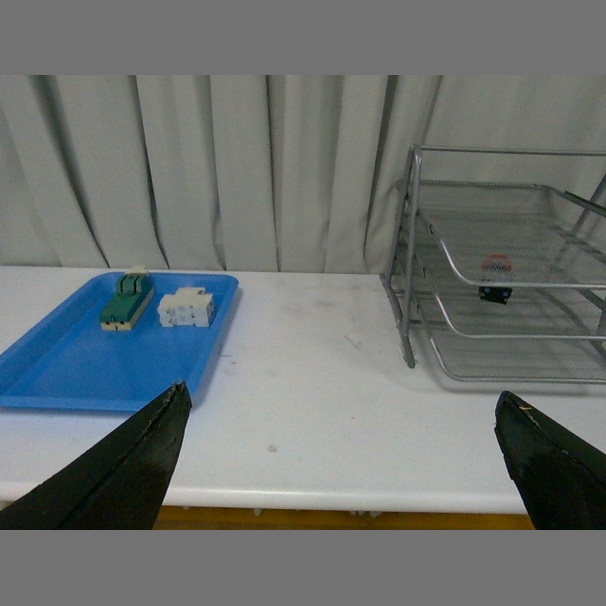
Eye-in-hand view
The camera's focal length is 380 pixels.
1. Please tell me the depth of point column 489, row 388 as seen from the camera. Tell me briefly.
Its depth is about 482 mm.
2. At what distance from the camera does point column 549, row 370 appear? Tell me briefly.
It's roughly 511 mm from the lens.
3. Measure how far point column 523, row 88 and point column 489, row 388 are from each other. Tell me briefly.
About 450 mm apart.
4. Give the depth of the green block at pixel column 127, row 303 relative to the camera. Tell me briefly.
That's 600 mm.
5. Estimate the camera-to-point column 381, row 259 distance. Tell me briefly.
Roughly 734 mm.
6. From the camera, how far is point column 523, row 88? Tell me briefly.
564 mm or so.
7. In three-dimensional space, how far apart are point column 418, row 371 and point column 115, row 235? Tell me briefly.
Looks like 601 mm.
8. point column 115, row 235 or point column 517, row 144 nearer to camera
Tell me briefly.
That's point column 517, row 144.
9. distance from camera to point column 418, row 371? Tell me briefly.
It's 509 mm away.
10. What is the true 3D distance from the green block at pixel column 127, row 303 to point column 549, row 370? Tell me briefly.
I'd say 630 mm.
